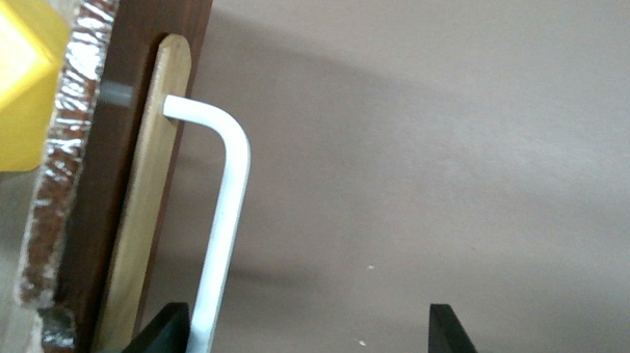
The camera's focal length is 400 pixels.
1. Gripper needs to face the white U-shaped bar handle. What's the shift across and up/down?
1) 4.4 centimeters to the right; 8.6 centimeters down 2) 4.4 centimeters to the right; 8.6 centimeters up 3) 4.4 centimeters to the left; 8.6 centimeters up 4) 4.4 centimeters to the left; 8.6 centimeters down
3
